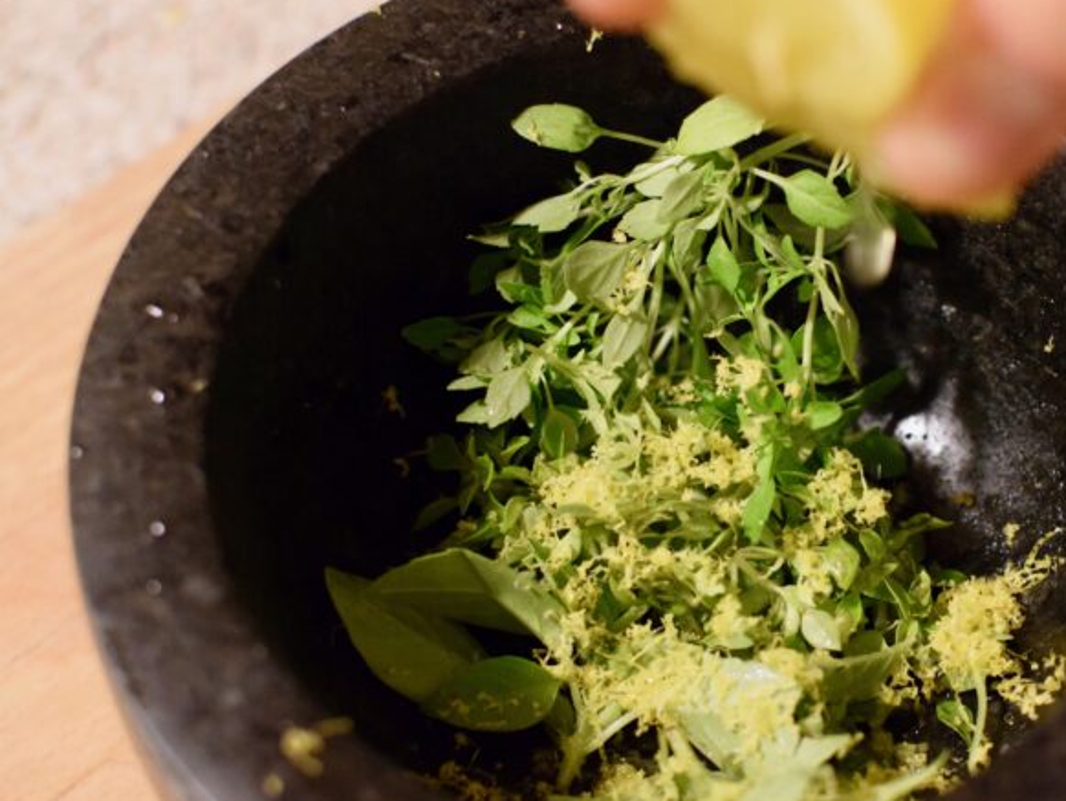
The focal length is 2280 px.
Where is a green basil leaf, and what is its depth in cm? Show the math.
Location: (473, 592)
Endpoints: (387, 572), (561, 614)
Apparent size = sqrt((561 - 387)^2 + (614 - 572)^2) = 179 px
Physical size: about 2.3 cm
Depth = focal length * physical size / apparent size = 2280 * 2.3 / 179 = 29.3 cm
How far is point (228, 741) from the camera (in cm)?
25.0
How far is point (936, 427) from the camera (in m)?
0.333
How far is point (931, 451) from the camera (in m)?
0.333
